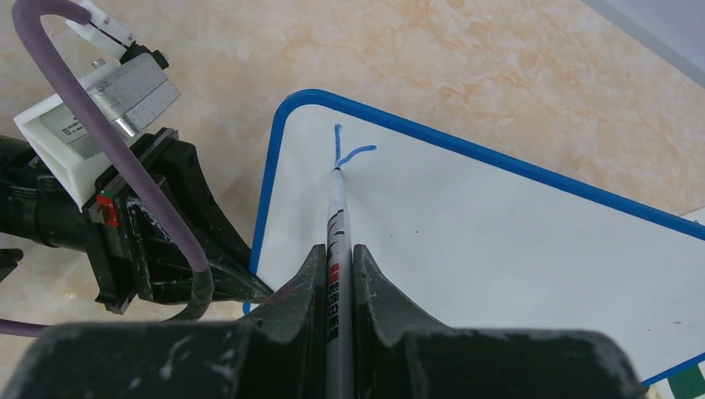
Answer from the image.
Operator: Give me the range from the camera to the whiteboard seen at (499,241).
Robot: about 201 millimetres
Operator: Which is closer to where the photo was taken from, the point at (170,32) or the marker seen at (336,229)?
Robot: the marker seen at (336,229)
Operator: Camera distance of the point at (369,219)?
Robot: about 202 millimetres
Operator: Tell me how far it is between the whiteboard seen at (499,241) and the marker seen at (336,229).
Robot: about 106 millimetres
